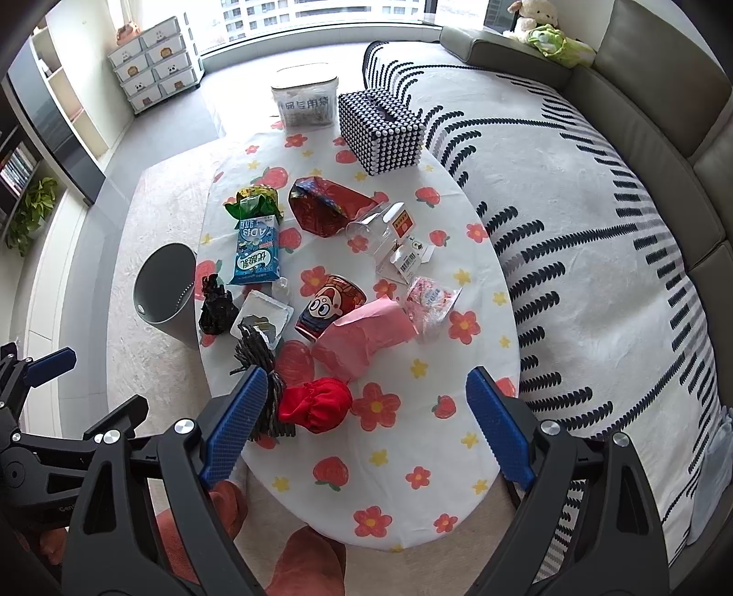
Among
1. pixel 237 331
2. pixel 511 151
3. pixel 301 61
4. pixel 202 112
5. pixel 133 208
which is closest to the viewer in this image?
pixel 237 331

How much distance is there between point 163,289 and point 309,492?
2.327ft

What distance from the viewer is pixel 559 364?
41.2 cm

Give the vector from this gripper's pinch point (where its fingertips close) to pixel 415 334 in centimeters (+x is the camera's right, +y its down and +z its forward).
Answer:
(6.5, 1.6, 24.4)

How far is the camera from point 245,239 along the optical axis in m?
0.422

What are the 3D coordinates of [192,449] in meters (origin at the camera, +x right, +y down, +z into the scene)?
(-0.057, 0.051, 0.069)

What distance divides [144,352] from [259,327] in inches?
30.08

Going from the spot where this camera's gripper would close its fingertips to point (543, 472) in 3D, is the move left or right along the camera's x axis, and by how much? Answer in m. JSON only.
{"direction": "right", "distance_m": 0.049}

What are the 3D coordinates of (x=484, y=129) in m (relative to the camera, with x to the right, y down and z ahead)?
(0.297, -0.414, 0.573)

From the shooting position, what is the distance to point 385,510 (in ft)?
1.021

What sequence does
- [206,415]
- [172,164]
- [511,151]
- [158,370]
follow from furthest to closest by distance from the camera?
1. [172,164]
2. [158,370]
3. [511,151]
4. [206,415]

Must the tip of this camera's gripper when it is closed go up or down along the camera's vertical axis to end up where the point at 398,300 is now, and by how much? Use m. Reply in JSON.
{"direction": "up", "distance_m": 0.029}

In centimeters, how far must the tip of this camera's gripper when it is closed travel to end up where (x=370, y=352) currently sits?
25.2

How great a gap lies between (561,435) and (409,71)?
3.394 ft

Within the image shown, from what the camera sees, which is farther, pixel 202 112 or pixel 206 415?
pixel 202 112

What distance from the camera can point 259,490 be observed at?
2.068 feet

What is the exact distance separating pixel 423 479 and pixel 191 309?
0.587 m

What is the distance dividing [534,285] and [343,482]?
45.6cm

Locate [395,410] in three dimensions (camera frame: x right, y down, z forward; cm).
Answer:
(4.0, 16.0, 36.9)

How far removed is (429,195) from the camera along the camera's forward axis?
1.692 feet

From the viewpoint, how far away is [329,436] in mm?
353

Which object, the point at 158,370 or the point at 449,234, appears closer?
the point at 449,234

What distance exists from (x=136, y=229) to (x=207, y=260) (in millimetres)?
965

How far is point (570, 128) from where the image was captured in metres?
0.614

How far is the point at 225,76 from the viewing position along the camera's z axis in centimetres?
161.2

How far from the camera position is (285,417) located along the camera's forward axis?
0.299 m

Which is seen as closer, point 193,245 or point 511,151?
point 511,151
